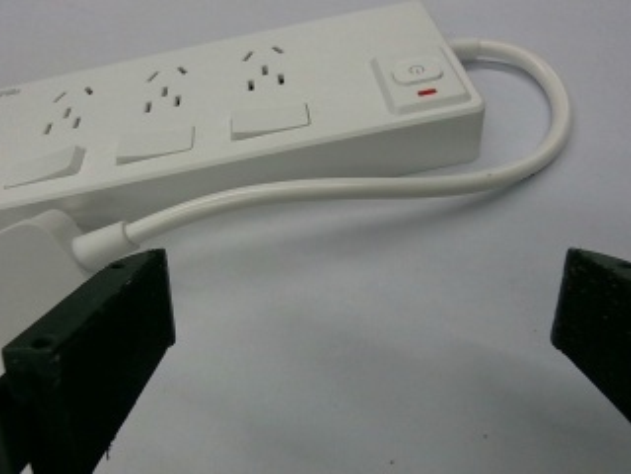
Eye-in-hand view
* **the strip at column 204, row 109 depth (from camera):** 17.2 centimetres
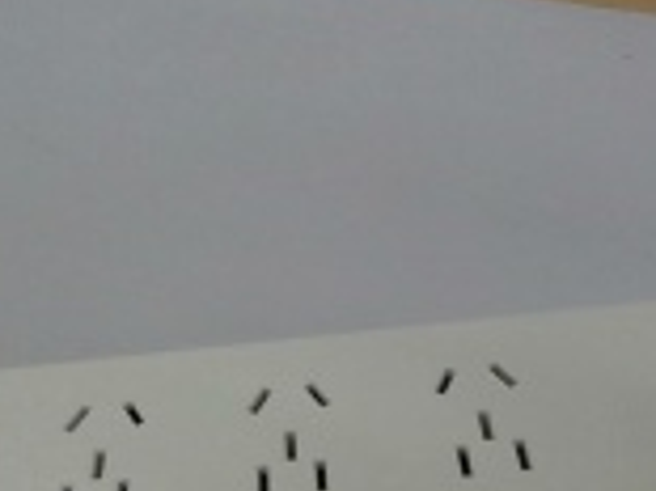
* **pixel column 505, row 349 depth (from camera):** 22.3 centimetres
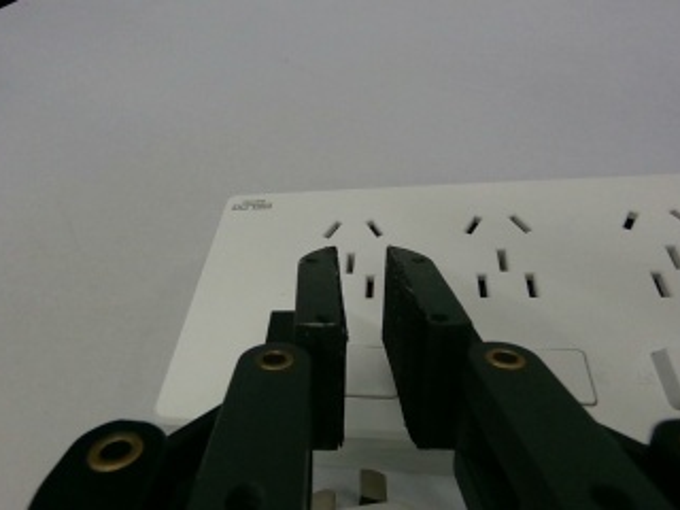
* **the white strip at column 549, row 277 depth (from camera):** 12.8 centimetres
